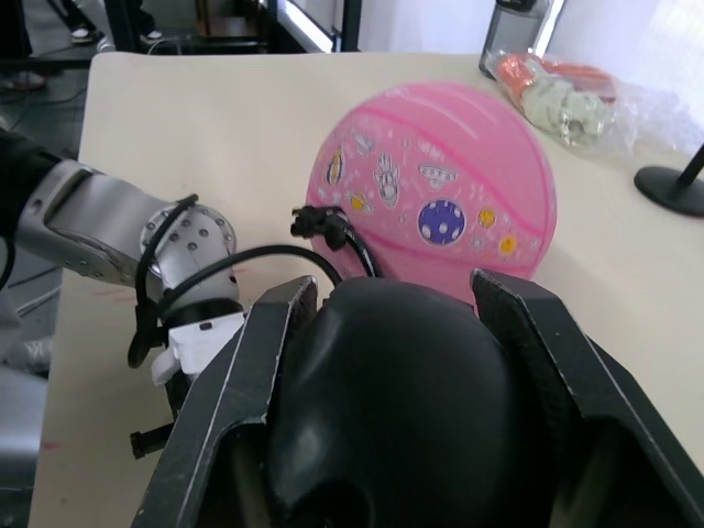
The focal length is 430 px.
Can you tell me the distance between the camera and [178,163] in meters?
0.478

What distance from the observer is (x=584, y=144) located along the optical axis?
0.590 meters

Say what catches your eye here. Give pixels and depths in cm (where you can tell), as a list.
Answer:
- black fitting (320,223): 23.8 cm
- black handle (385,407)

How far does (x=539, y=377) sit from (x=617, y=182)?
59.6cm

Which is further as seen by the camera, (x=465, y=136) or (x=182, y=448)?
(x=465, y=136)

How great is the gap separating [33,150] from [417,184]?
0.742 ft

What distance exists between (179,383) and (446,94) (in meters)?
0.227

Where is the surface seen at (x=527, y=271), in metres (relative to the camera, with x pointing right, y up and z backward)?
(0.107, -0.006, -0.267)

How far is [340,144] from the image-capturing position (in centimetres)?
26.8

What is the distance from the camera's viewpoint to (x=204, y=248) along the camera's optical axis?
10.30 inches

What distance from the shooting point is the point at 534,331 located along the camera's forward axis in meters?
0.067

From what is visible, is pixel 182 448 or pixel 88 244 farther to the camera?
pixel 88 244

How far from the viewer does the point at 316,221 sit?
24.0cm

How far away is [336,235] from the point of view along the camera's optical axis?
22.8 centimetres

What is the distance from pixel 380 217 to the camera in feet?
0.795

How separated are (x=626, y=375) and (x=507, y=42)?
80.9 centimetres

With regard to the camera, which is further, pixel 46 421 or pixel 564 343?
pixel 46 421

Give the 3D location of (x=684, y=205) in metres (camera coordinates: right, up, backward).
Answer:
(0.398, 0.068, -0.511)
